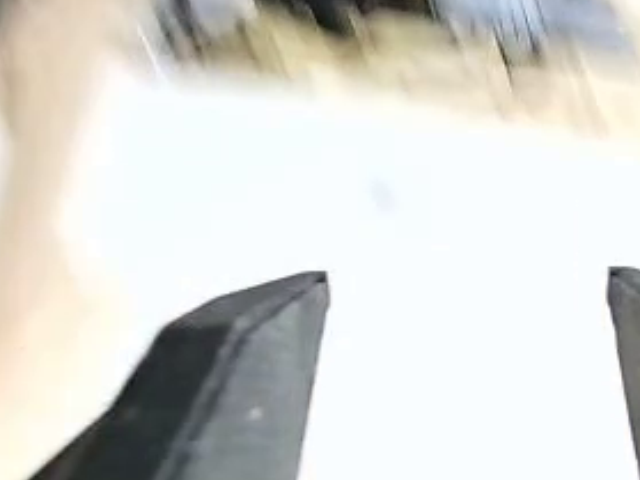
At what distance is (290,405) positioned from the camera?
0.086 metres

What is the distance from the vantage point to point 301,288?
0.091m

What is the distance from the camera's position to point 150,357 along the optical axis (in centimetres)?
7.6

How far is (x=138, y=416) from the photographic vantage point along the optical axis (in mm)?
68

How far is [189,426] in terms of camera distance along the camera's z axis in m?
0.065
